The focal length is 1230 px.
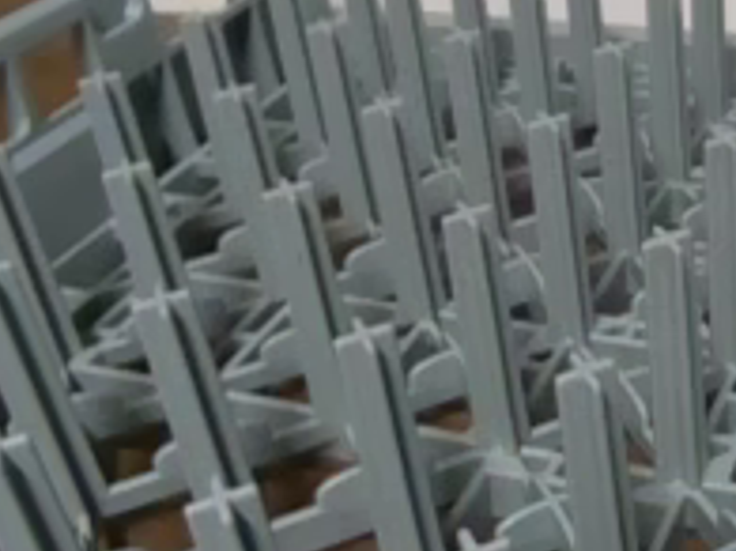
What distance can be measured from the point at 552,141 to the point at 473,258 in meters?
0.065

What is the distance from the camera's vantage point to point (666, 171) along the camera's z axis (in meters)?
0.457

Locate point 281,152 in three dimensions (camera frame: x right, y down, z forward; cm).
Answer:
(-3.4, -5.2, 54.1)

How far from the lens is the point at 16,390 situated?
13.89 inches

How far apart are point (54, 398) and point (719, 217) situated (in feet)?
0.617

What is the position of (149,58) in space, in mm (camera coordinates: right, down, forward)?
(-82, -85, 511)

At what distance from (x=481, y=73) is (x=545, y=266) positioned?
15.7 cm

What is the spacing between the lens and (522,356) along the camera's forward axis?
0.382m

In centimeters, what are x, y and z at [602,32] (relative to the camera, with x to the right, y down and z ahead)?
(9.7, -10.1, 49.9)

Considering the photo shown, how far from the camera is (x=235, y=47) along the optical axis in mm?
564

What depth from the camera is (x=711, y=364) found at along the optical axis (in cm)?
35.4

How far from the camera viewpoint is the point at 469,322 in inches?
12.62

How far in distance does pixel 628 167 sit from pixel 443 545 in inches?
6.05

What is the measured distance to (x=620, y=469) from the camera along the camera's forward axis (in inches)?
10.07

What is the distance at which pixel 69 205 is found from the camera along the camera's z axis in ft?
1.589

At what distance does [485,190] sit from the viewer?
46.6 centimetres

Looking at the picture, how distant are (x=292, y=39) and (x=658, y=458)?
0.294 metres
